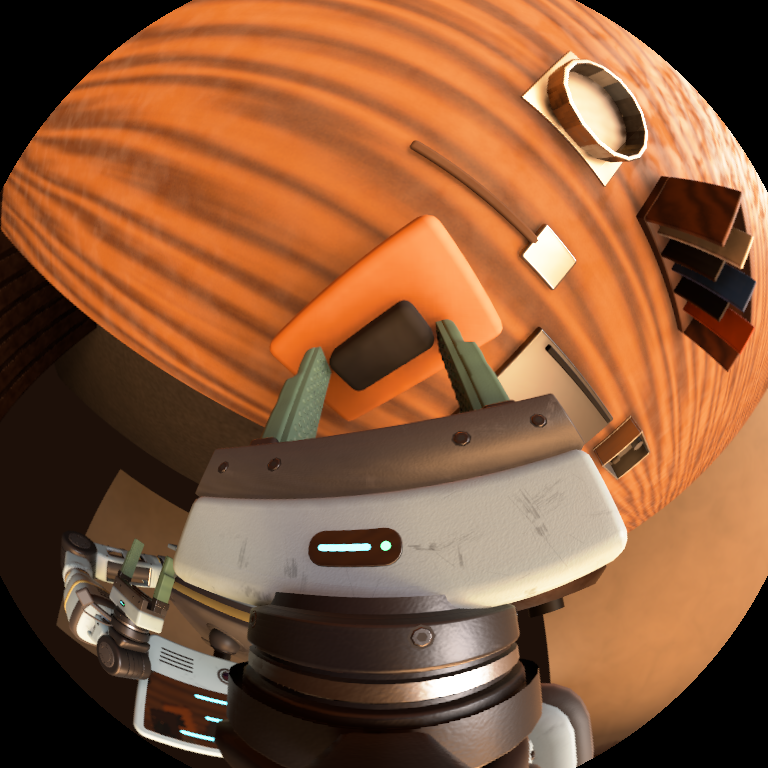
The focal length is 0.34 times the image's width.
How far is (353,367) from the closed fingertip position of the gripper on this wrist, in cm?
2.0

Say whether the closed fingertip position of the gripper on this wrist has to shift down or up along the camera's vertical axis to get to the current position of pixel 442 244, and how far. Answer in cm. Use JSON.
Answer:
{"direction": "up", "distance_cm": 5.3}

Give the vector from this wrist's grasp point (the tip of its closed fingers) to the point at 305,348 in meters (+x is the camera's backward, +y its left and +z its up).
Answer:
(-0.011, 0.049, 0.002)

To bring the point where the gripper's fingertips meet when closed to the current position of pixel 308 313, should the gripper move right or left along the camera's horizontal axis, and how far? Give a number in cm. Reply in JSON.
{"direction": "left", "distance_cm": 4.4}

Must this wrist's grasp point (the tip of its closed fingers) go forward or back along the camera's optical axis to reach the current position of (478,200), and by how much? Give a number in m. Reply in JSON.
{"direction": "forward", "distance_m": 0.019}

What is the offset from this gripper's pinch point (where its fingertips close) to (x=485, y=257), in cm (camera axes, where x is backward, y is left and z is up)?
(-5.0, -9.3, 9.2)

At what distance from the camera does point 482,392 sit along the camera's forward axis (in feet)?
0.284

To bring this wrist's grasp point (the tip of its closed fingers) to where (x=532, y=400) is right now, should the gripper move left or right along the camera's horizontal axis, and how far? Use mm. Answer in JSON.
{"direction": "right", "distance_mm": 42}

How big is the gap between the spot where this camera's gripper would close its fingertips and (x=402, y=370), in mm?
27

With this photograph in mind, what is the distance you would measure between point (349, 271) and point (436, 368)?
0.273 ft

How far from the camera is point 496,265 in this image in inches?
8.06

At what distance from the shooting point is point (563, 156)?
12.8 centimetres

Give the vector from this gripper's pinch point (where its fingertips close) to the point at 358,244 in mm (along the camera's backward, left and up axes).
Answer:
(-49, 20, 99)

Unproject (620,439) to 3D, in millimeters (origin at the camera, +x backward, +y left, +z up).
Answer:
(-316, -421, -99)

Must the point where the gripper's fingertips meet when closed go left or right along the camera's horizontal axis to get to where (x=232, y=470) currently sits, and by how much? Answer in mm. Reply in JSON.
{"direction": "left", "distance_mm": 44}

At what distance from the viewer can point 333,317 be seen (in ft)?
0.490

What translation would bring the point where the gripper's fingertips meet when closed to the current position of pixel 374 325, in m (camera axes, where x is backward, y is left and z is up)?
(0.016, 0.003, 0.010)

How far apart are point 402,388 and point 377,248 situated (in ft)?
0.310

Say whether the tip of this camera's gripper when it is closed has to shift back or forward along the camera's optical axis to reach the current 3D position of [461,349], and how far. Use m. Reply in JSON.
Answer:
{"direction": "back", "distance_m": 0.040}

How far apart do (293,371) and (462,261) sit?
0.429ft
